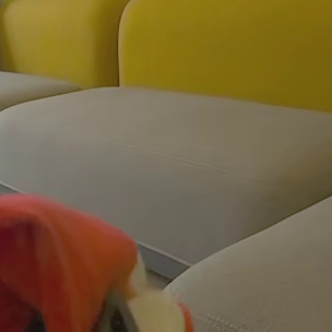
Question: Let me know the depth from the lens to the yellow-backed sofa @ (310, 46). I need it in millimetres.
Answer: ~1492 millimetres

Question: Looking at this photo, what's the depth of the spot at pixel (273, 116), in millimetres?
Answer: ~1349 millimetres

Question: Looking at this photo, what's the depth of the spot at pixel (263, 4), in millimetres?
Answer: ~1583 millimetres

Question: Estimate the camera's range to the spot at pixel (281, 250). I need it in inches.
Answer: ~26.6 inches

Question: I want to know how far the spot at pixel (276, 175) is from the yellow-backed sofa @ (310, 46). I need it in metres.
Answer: ~0.596 metres

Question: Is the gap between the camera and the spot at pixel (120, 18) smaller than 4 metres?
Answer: Yes

